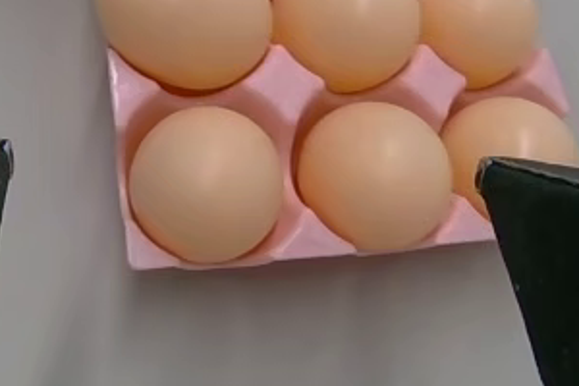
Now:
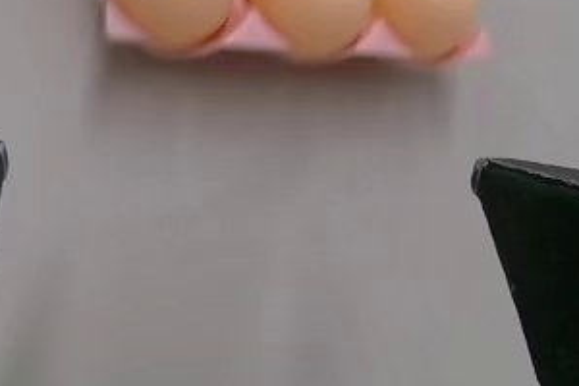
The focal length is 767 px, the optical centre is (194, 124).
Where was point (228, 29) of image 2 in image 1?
[278, 236]
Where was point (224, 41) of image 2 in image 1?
[275, 252]
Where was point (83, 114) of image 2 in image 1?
[112, 348]
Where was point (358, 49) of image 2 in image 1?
[437, 239]
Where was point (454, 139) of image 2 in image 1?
hidden
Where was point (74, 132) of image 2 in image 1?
[101, 373]
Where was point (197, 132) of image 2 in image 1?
[251, 352]
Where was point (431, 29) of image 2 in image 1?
hidden
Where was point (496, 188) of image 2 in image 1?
on the gripper
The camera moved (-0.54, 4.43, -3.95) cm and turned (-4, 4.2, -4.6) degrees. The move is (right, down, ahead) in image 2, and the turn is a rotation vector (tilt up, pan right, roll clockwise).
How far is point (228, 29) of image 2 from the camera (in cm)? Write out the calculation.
In image 1: (278, 236)
Lens distortion: small
With the camera's turn undone = (278, 236) rotated by (4, -4.2, 4.6) degrees = (214, 185)
Shift in y = 185 - 29 = 156 px
Pixels from centre = 185 - 124 = 61 px
Depth = (focal length · move down - pixels from centre · move ahead) / shift = (767 · 4.43 - 61 · (-3.95)) / 156 = (3397.81 - (-240.95)) / 156 = 3638.76 / 156 = 23.3 cm
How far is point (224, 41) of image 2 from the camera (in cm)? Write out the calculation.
In image 1: (275, 252)
Lens distortion: small
With the camera's turn undone = (275, 252) rotated by (4, -4.2, 4.6) degrees = (210, 201)
Shift in y = 201 - 41 = 160 px
Pixels from centre = 201 - 124 = 77 px
Depth = (focal length · move down - pixels from centre · move ahead) / shift = (767 · 4.43 - 77 · (-3.95)) / 160 = (3397.81 - (-304.15)) / 160 = 3701.96 / 160 = 23.1 cm
